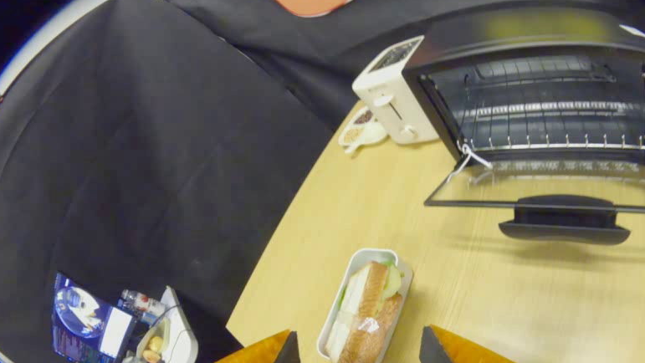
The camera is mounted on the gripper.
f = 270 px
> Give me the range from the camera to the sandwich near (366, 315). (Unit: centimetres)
17.5 cm
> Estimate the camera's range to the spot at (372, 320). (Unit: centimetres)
17.1 cm
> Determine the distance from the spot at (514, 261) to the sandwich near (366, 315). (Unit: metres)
0.176 m
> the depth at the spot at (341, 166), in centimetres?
61.7 cm
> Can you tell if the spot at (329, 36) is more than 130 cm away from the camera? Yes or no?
No
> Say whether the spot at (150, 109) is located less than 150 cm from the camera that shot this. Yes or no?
Yes
